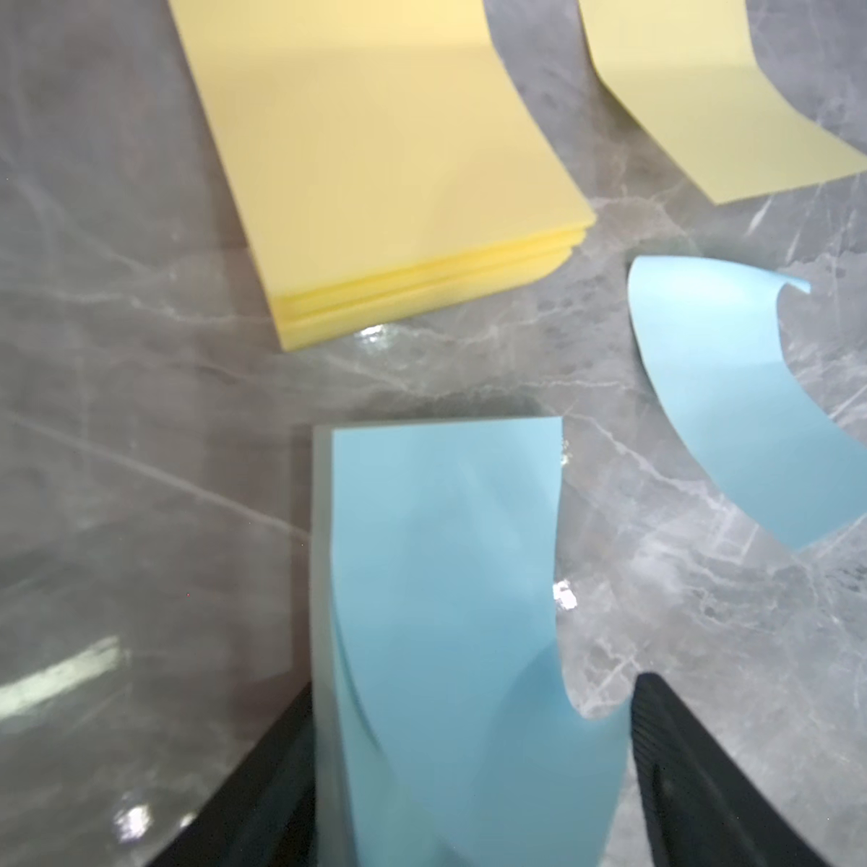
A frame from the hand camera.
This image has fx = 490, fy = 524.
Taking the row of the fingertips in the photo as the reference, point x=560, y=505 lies above it.
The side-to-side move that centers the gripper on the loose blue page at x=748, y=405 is 7.2 centimeters right.
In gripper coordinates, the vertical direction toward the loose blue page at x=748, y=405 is up.
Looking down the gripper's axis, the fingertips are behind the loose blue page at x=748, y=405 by 6.0 centimeters.
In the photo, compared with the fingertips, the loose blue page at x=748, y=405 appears higher.
